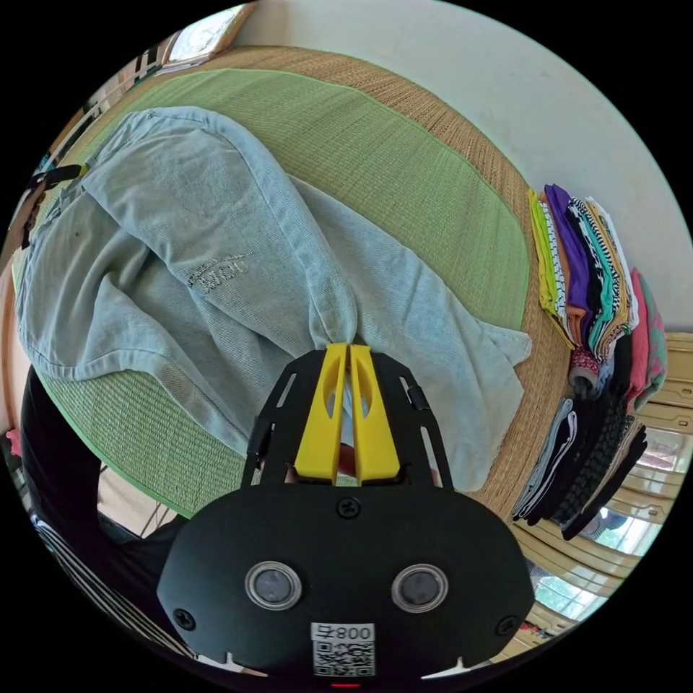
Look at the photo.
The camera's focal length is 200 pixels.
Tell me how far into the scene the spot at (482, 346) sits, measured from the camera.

About 0.256 m

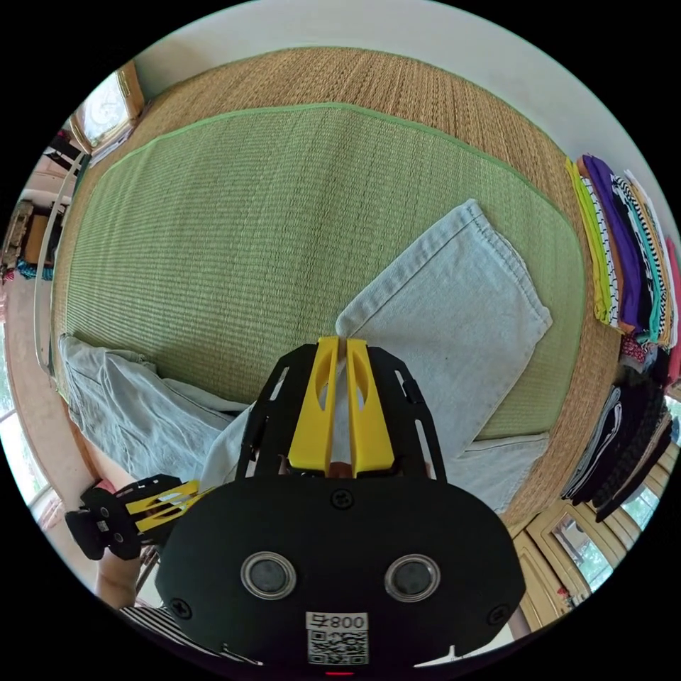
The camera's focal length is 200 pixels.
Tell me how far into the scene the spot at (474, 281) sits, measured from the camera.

About 0.147 m

